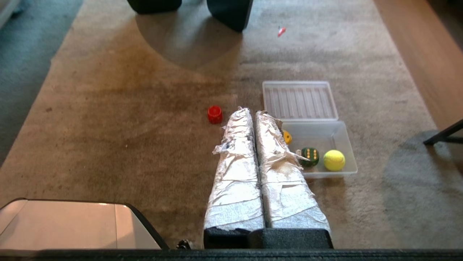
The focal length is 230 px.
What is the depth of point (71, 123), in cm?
86.1
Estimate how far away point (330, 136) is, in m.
0.84
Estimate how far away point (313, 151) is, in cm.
75.2
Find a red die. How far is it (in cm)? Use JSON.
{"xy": [215, 114], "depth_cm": 84.0}
